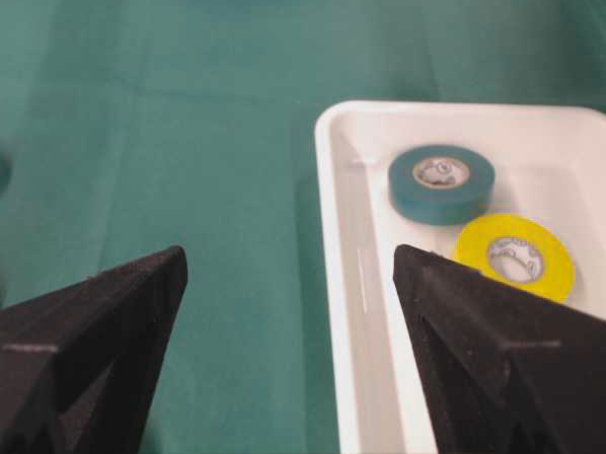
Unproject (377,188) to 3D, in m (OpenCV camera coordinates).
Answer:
(0.052, -0.027, 0.462)

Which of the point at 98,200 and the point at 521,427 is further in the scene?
the point at 98,200

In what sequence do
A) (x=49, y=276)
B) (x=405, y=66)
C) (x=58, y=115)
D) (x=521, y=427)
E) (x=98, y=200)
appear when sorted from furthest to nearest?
(x=405, y=66), (x=58, y=115), (x=98, y=200), (x=49, y=276), (x=521, y=427)

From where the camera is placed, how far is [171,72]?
1.707ft

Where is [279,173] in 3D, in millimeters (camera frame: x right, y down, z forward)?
(-17, -38, 465)

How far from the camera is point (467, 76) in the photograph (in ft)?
1.794

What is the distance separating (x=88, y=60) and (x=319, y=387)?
32.2 cm

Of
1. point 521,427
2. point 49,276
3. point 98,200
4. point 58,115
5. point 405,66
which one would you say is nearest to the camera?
point 521,427

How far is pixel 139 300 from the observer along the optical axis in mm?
124

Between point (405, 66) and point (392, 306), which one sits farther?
point (405, 66)

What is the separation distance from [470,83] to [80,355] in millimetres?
494

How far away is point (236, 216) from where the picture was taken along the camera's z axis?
17.31 inches

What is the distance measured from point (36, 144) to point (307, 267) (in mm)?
212

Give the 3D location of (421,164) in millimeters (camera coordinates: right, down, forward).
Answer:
(80, -42, 450)

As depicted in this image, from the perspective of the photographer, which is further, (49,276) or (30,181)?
(30,181)

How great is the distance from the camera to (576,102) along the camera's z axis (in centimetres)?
53.7

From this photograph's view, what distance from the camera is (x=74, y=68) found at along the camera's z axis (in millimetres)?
513

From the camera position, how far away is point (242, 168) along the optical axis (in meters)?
0.466

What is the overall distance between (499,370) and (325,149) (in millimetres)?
345

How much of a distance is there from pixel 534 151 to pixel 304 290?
207mm

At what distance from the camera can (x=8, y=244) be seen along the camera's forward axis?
41.0 centimetres

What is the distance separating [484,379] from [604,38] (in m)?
0.586

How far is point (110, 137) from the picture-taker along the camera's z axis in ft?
1.551
